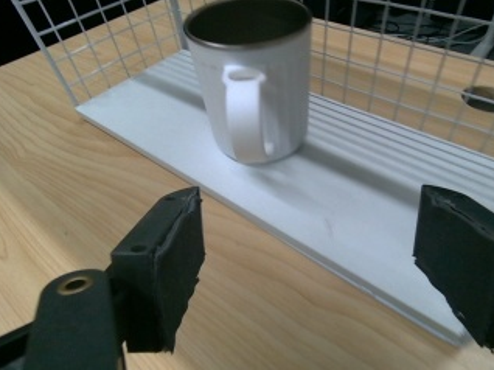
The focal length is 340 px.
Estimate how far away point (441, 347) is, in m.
0.191
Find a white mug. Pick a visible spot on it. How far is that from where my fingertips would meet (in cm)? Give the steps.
Where the fingertips would meet: pixel (307, 209), depth ≈ 11.2 cm
White mug: pixel (250, 87), depth ≈ 19.5 cm
Ahead = object depth - fingertip depth = 19.5 - 11.2 = 8.3 cm
Right of the fingertips ≈ -2.6 cm
Down from the fingertips ≈ -6.4 cm
Total distance = √(ahead² + right² + down²) = √(8.3² + (-2.6)² + (-6.4)²) = 10.8 cm
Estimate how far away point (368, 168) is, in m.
0.270
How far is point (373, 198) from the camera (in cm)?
24.9
